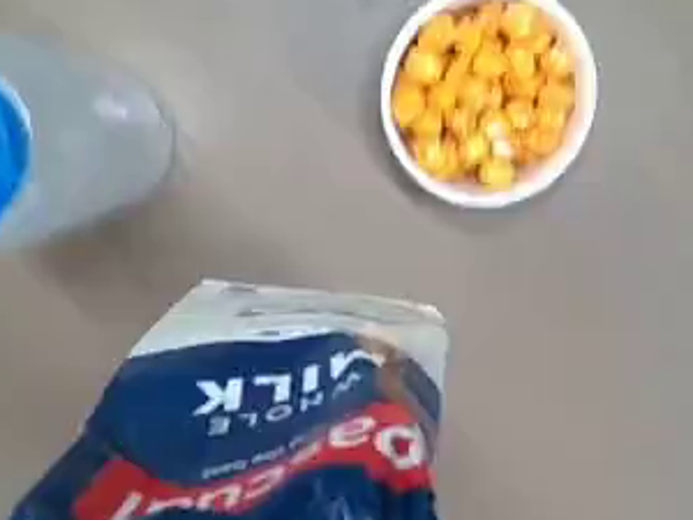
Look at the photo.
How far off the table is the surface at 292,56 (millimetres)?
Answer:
0 mm
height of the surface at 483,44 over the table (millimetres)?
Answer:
58 mm
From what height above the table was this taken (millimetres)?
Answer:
566 mm
